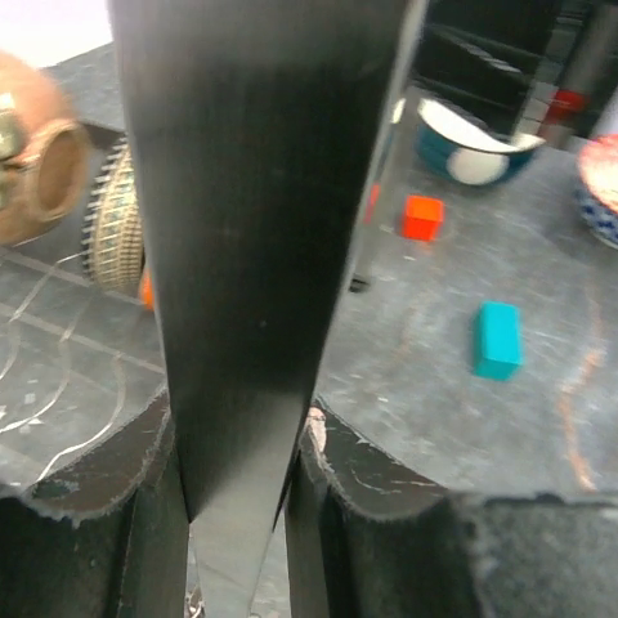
I need the width of the small block @ (496,334). [centimeters]
=> 2.9
What's the distance from my viewpoint to the small block @ (496,334) in centimeters?
=> 38.3
Give the true size of the small block @ (496,334) along its longest axis. [centimeters]
=> 5.4
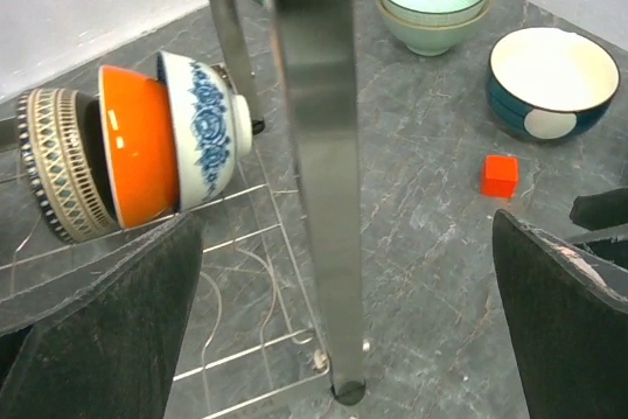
What's the distance from my viewpoint to the small block @ (500,176) in centimeters?
=> 41.6
Give the true size of the white bowl @ (211,119) along its longest axis. [centimeters]
=> 9.2
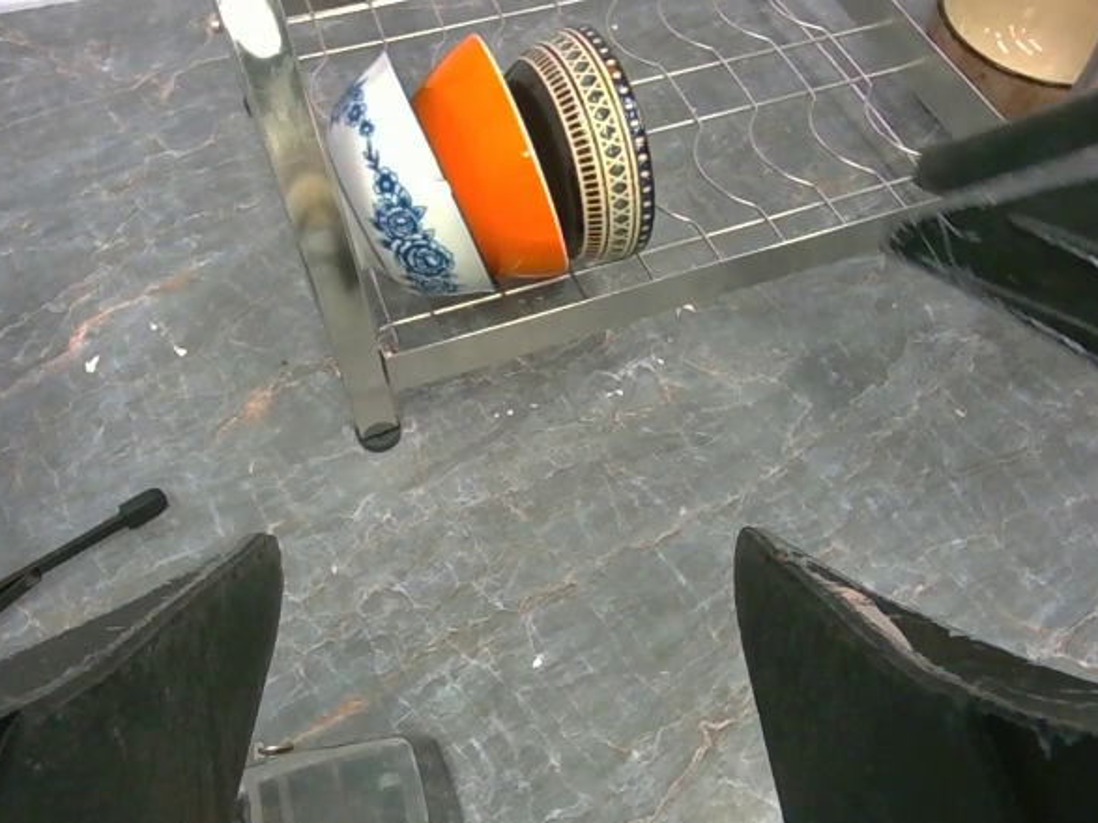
What's the distance from my viewpoint to the orange bowl @ (466,111) in centimeters?
=> 33.9
Give the true size of the orange bowl @ (466,111) along its longest axis. [centimeters]
=> 10.2
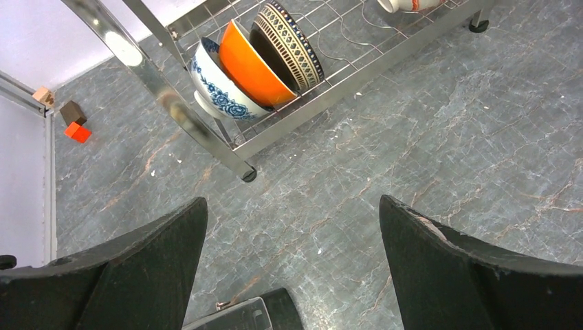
What's the distance from my viewpoint to the orange bowl @ (247,70) in centimeters?
=> 32.1
